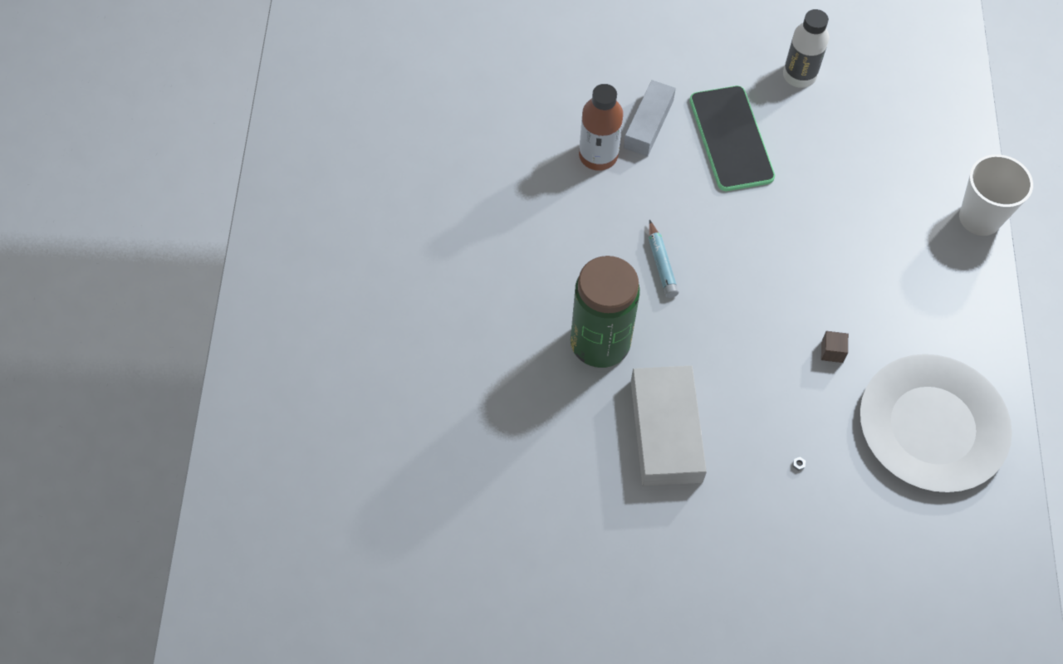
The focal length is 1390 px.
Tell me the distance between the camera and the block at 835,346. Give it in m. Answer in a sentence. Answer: The camera is 1.62 meters from the block at 835,346.
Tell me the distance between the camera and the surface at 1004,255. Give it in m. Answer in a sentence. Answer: The camera is 1.72 meters from the surface at 1004,255.
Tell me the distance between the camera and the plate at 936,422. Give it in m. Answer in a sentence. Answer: The camera is 1.60 meters from the plate at 936,422.
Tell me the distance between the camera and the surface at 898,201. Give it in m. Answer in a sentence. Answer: The camera is 1.75 meters from the surface at 898,201.
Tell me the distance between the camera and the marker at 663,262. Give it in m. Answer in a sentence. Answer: The camera is 1.68 meters from the marker at 663,262.
